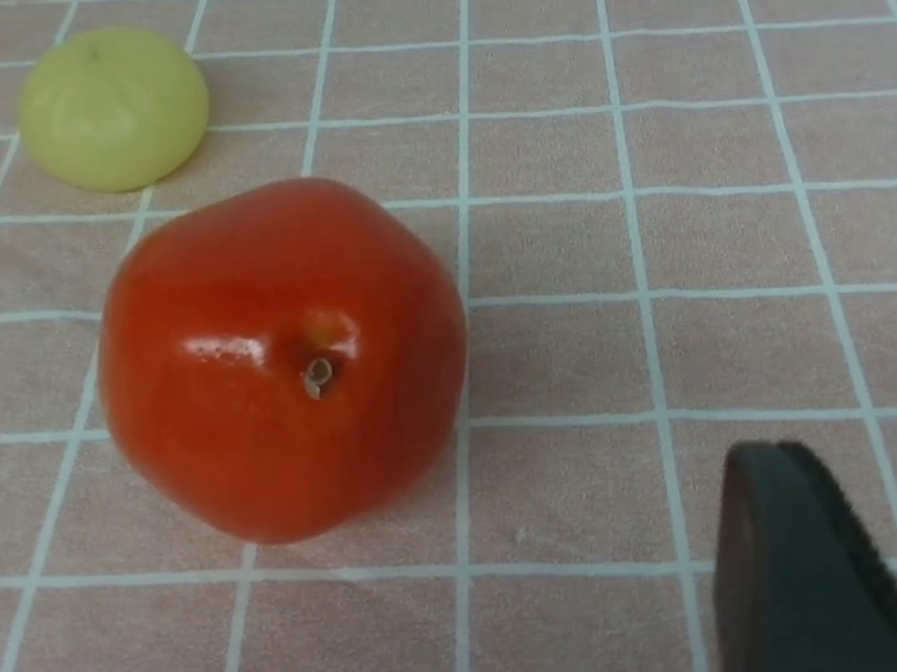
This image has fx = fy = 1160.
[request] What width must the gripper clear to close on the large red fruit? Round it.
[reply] Something like 3 inches.
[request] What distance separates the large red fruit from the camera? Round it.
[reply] Roughly 9 inches from the viewpoint.
